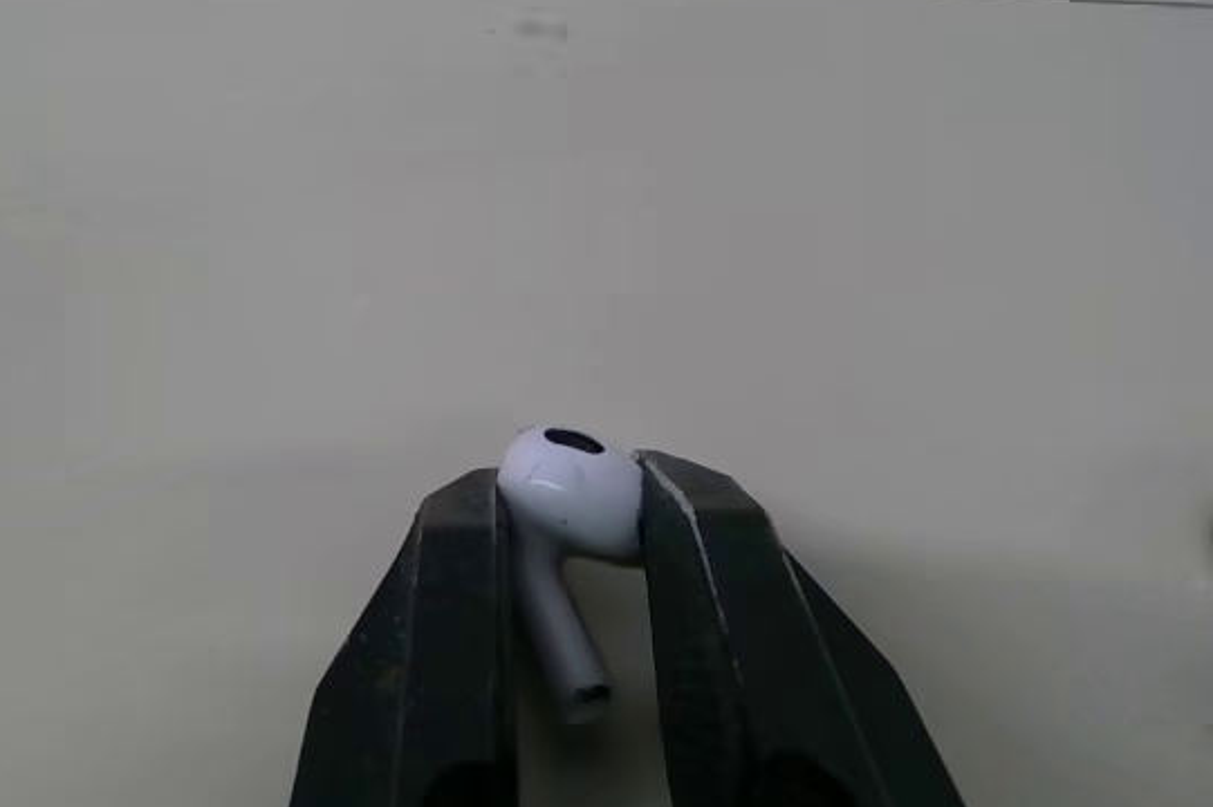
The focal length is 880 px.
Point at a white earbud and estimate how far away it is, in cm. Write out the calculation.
Pixel: (570, 516)
Endpoints: (570, 431), (570, 722)
Apparent size = 722 - 431 = 291 px
Physical size ≈ 3.0 cm
Distance = focal length · physical size / apparent size = 880 · 3.0 / 291 = 9.1 cm
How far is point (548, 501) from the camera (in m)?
0.090
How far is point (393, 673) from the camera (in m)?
0.066
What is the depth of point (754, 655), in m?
0.065
